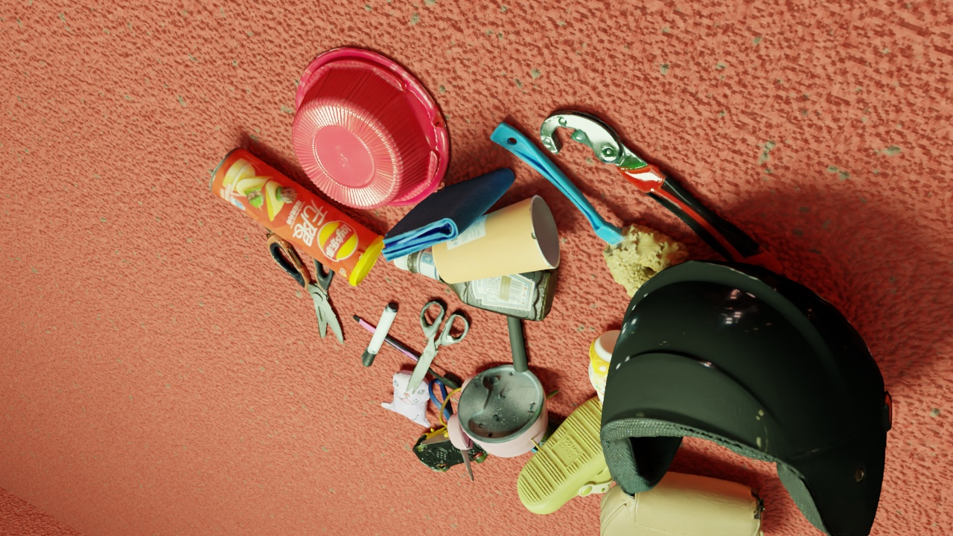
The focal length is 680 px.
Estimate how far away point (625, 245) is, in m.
0.674
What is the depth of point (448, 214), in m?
0.685
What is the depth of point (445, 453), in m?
1.044
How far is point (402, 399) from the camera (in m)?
1.007
